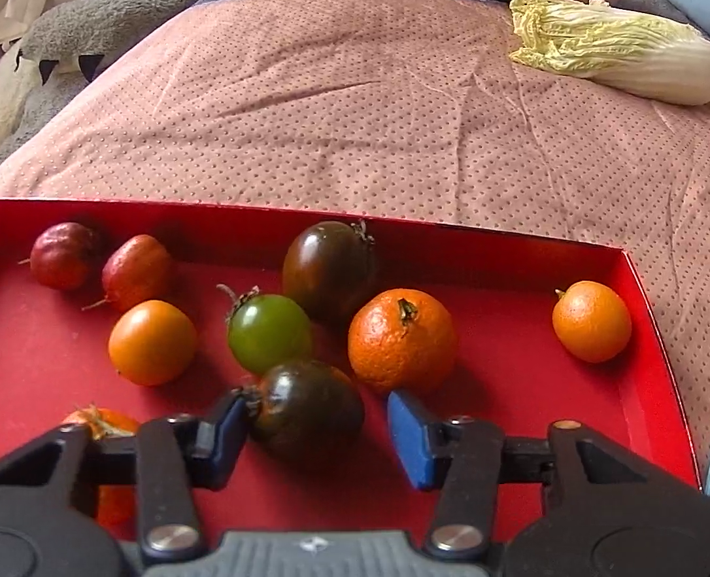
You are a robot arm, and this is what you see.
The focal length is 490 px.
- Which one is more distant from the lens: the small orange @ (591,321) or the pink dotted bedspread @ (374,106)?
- I'd go with the pink dotted bedspread.
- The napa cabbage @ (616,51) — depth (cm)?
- 33.0 cm from the camera.
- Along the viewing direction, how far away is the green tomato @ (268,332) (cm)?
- 16.7 cm or so.
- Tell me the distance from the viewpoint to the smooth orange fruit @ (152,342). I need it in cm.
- Around 16.2 cm.
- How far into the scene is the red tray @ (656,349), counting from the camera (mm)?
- Its depth is about 172 mm.
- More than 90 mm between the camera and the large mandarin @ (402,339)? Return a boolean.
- true
